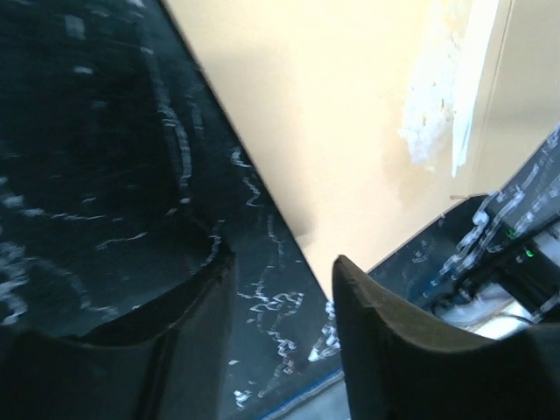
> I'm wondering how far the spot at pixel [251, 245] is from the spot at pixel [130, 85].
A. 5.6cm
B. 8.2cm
B.
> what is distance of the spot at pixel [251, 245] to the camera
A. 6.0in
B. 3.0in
A.
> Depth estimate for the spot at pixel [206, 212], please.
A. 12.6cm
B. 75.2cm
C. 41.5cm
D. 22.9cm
A.
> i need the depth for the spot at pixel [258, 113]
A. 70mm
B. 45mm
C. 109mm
C.
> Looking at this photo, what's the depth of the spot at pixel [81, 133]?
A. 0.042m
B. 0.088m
B.
